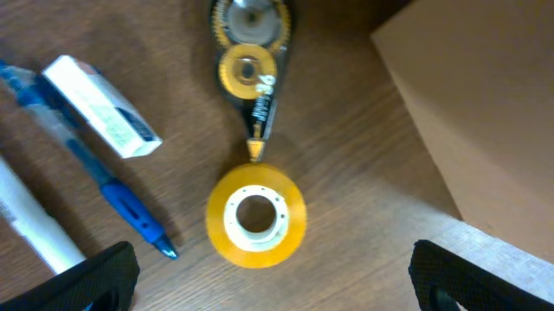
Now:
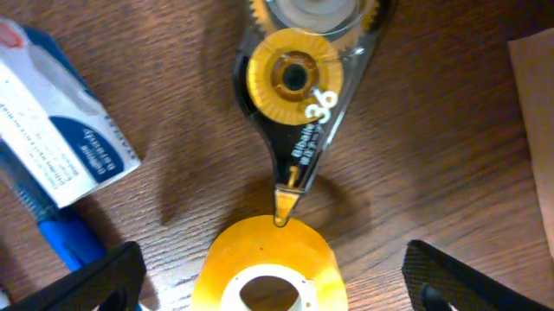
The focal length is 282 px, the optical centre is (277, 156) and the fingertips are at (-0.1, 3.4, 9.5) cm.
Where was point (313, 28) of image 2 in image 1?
[254, 42]
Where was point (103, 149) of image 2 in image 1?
[143, 126]
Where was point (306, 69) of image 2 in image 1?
[253, 65]
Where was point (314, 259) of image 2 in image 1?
[281, 181]
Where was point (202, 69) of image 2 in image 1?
[192, 77]
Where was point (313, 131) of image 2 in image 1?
[264, 100]
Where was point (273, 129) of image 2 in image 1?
[240, 103]
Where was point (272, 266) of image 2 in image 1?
[254, 186]
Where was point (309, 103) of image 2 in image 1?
[258, 84]
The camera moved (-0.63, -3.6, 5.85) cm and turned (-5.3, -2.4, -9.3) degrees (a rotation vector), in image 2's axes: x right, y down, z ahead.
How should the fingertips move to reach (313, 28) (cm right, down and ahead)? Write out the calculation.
In image 1: (254, 42)
Lens distortion: small
With the camera's turn undone = (254, 42) rotated by (5.3, 2.4, 9.3) degrees = (287, 9)
Disparity in x = 287 − 313 = -26 px
Pixels from centre = 287 − 277 = 10 px
Depth = (focal length × move right − pixels from centre × move ahead) ÷ disparity = (282 × (-0.63) − 10 × 5.85) ÷ (-26) = (-177.66 − 58.5) ÷ (-26) = -236.16 ÷ (-26) = 9.1 cm
Right of the camera = (x − centre x) × depth ÷ focal length = (313 − 277) × 9.1 ÷ 282 = 1.2 cm
Down from the camera = (y − centre y) × depth ÷ focal length = (28 − 156) × 9.1 ÷ 282 = -4.1 cm
Offset = (right, down, depth) − fingertips = (1.2, -4.1, 9.1) − (-0.1, 3.4, 9.5) = (1.3, -7.5, -0.4) cm
Between the fingers? no
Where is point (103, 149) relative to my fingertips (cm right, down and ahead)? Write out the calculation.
In image 1: (143, 126)
Lens distortion: small
With the camera's turn undone = (143, 126) rotated by (5.3, 2.4, 9.3) degrees = (164, 80)
Disparity in y = 80 − 149 = -69 px
Pixels from centre = 80 − 156 = -76 px
Depth = (focal length × move down − pixels from centre × move ahead) ÷ disparity = (282 × (-3.6) − (-76) × 5.85) ÷ (-69) = (-1015.2 − (-444.6)) ÷ (-69) = -570.6 ÷ (-69) = 8.3 cm
Right of the camera = (x − centre x) × depth ÷ focal length = (103 − 277) × 8.3 ÷ 282 = -5.1 cm
Down from the camera = (y − centre y) × depth ÷ focal length = (149 − 156) × 8.3 ÷ 282 = -0.2 cm
Offset = (right, down, depth) − fingertips = (-5.1, -0.2, 8.3) − (-0.1, 3.4, 9.5) = (-5.0, -3.6, -1.2) cm
Between the fingers? no
